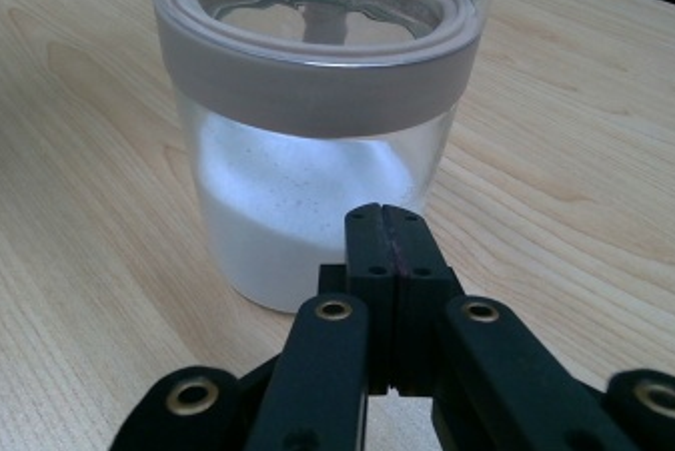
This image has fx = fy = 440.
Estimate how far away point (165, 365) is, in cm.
13.2
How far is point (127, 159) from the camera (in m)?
0.19
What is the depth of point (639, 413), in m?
0.05
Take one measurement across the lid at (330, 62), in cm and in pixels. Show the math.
Actual size ≈ 6.9 cm
Endpoints: (165, 62), (471, 62)
Size in the image = 471 − 165 = 306 px
